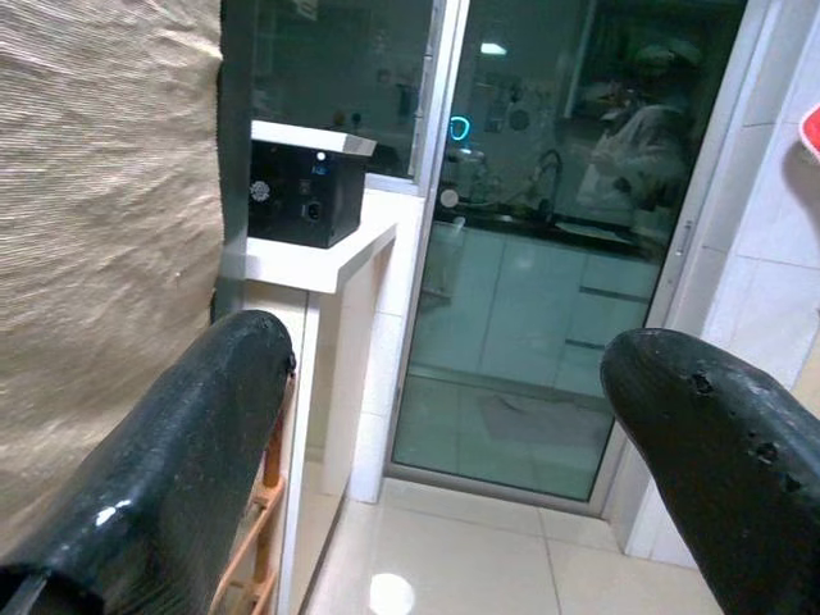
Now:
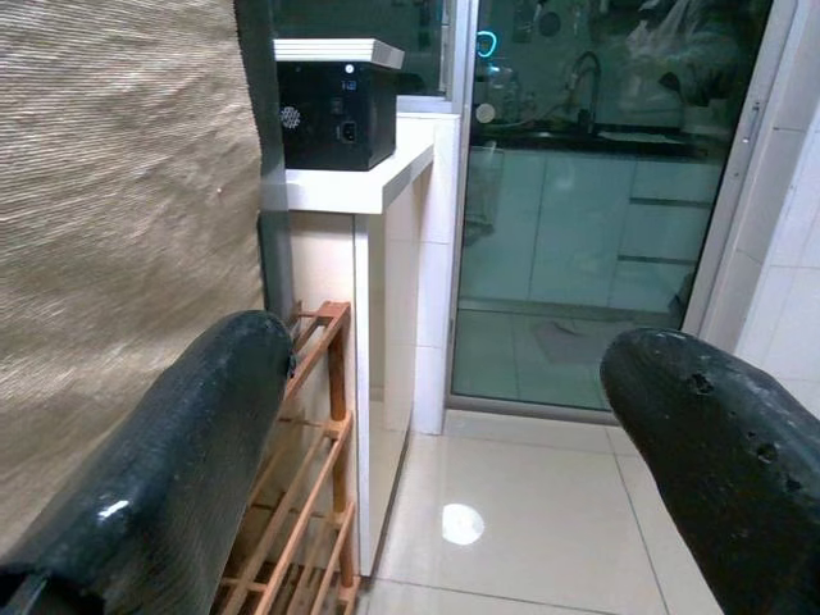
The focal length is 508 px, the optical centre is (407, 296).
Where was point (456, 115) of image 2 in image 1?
[421, 199]
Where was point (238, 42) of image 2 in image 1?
[216, 141]
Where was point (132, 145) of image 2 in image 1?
[101, 239]
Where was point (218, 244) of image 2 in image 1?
[170, 322]
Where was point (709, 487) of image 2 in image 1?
on the gripper
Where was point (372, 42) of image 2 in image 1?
[344, 136]
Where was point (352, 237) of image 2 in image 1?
[305, 311]
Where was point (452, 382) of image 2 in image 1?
[394, 450]
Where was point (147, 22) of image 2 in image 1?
[133, 133]
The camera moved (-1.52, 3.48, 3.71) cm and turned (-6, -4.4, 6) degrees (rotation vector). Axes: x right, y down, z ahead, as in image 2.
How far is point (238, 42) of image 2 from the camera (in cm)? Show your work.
Same point in image 1: (216, 141)
Lens distortion: small
Corrected for the turn = (216, 141) rotated by (6, 4.4, -6) degrees = (235, 105)
Parallax in y = 105 - 42 = 63 px
Pixels from centre = 105 - 296 = -191 px
Depth = (focal length * move down - pixels from centre * move ahead) / parallax = (508 * 3.48 - (-191) * 3.71) / 63 = (1767.84 - (-708.61)) / 63 = 2476.45 / 63 = 39.3 cm
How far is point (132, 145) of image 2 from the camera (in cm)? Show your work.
Same point in image 1: (101, 239)
Lens distortion: small
Corrected for the turn = (101, 239) rotated by (6, 4.4, -6) degrees = (141, 218)
Parallax in y = 218 - 145 = 73 px
Pixels from centre = 218 - 296 = -78 px
Depth = (focal length * move down - pixels from centre * move ahead) / parallax = (508 * 3.48 - (-78) * 3.71) / 73 = (1767.84 - (-289.38)) / 73 = 2057.22 / 73 = 28.2 cm
